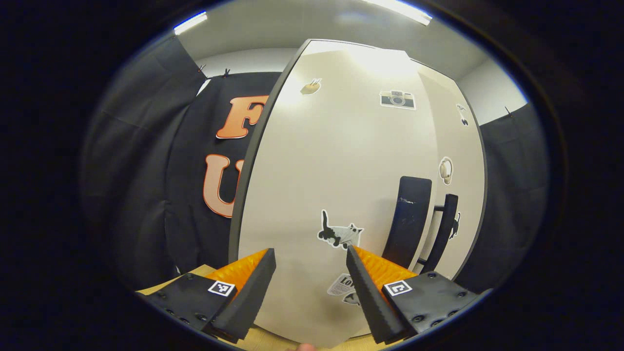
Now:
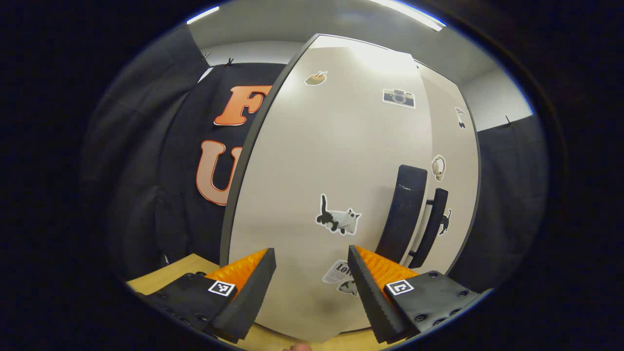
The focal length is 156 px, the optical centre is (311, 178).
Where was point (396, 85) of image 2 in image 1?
[393, 86]
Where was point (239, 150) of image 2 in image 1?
[241, 163]
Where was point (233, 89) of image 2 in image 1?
[232, 101]
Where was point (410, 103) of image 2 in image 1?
[410, 104]
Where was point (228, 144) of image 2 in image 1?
[232, 157]
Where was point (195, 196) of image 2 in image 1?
[203, 209]
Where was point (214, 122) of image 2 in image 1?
[217, 135]
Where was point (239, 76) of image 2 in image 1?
[237, 87]
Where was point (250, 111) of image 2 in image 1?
[251, 122]
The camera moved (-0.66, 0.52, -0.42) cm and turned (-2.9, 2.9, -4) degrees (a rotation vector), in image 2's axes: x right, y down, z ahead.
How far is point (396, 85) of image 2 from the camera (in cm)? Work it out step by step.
Same point in image 1: (393, 86)
Lens distortion: too large to triangulate
Depth ~ 17.7 cm
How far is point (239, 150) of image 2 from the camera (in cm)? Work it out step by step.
Same point in image 1: (241, 163)
Lens distortion: too large to triangulate
Depth ~ 68.4 cm
